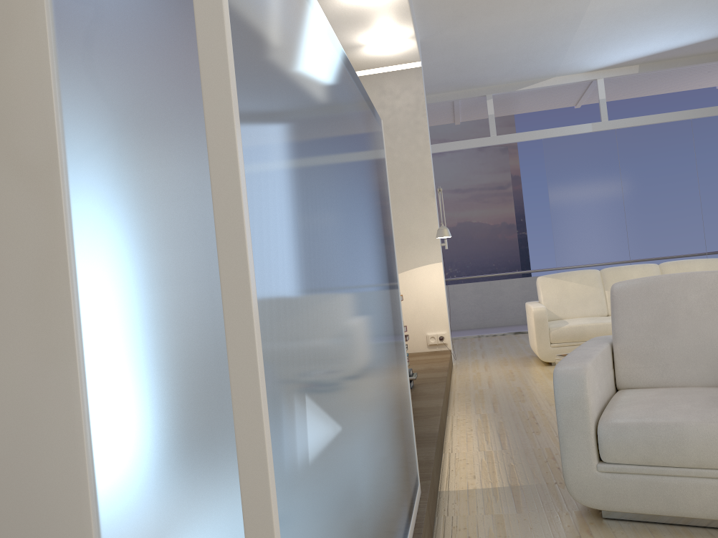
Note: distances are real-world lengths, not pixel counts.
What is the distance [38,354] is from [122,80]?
0.34 metres

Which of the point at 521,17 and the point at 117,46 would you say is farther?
the point at 521,17

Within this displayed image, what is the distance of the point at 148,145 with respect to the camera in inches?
29.7

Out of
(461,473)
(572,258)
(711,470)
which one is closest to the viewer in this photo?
(711,470)

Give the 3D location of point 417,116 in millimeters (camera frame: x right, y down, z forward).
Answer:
(621, -1623, 6753)

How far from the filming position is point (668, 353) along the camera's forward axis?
2.71 metres

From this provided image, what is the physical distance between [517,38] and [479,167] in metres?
8.28

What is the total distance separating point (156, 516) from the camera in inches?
29.5

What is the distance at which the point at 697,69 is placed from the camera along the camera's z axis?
9025 mm

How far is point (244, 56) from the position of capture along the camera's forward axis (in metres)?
0.80

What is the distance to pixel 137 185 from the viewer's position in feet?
2.48

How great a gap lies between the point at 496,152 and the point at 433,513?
46.9ft

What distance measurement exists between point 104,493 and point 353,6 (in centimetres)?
510

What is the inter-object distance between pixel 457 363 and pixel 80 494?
20.4 feet

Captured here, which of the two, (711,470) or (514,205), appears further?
(514,205)

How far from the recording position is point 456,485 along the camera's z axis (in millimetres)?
2893

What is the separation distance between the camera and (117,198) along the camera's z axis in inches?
29.9

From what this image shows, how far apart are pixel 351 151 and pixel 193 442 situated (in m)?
0.98

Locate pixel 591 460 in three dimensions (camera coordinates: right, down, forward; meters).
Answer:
(0.86, 0.70, 2.34)

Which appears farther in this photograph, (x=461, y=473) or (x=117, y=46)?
(x=461, y=473)

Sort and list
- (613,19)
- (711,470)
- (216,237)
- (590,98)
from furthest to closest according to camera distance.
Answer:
(590,98)
(613,19)
(711,470)
(216,237)

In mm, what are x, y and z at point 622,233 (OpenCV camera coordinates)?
(3682, -491, 8879)

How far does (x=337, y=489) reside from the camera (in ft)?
3.45
